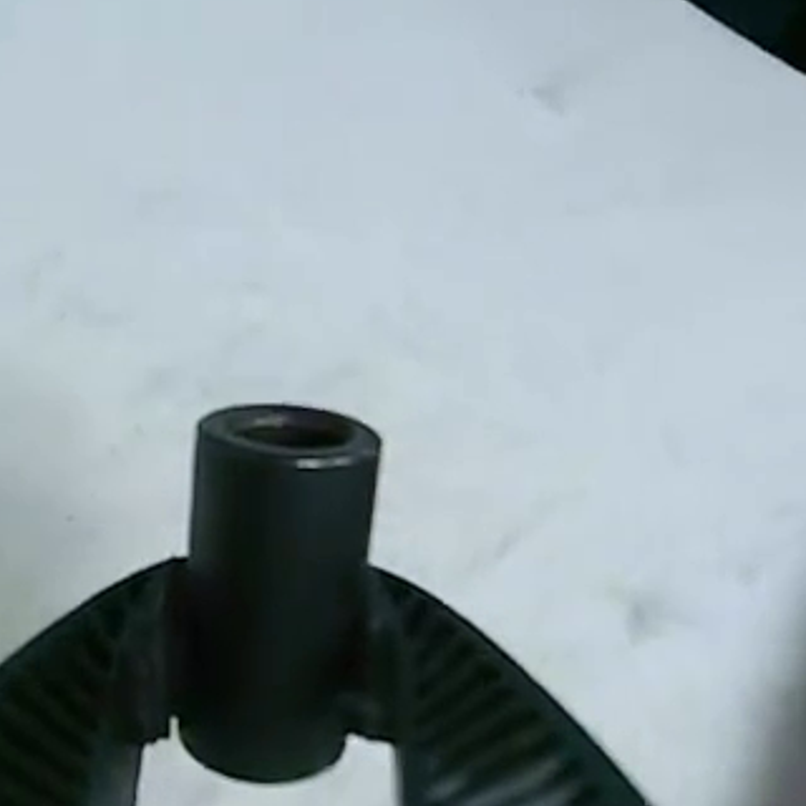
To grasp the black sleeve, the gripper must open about 2 cm.
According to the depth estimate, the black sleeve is 12 cm from the camera.
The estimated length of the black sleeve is 4 cm.
